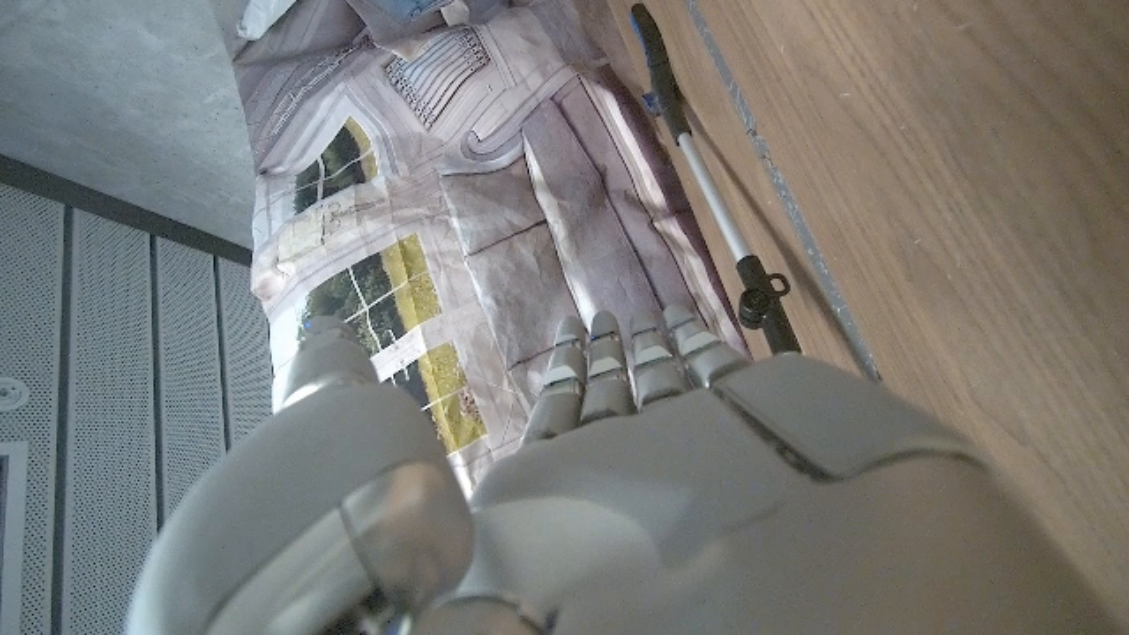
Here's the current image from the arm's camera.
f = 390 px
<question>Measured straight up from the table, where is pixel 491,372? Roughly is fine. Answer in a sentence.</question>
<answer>Its height is 366 mm.</answer>
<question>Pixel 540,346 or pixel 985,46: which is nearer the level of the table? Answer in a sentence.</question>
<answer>Pixel 985,46 is lower.</answer>
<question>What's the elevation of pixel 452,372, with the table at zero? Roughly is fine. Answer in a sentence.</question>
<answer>Its height is 418 mm.</answer>
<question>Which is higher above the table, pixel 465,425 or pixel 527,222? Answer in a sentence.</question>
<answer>It's pixel 465,425.</answer>
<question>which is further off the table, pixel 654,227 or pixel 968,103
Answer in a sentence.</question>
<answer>It's pixel 654,227.</answer>
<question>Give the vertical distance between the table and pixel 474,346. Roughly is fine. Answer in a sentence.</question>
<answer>It's 378 mm up.</answer>
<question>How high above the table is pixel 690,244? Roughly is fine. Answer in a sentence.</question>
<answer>It's 18 mm up.</answer>
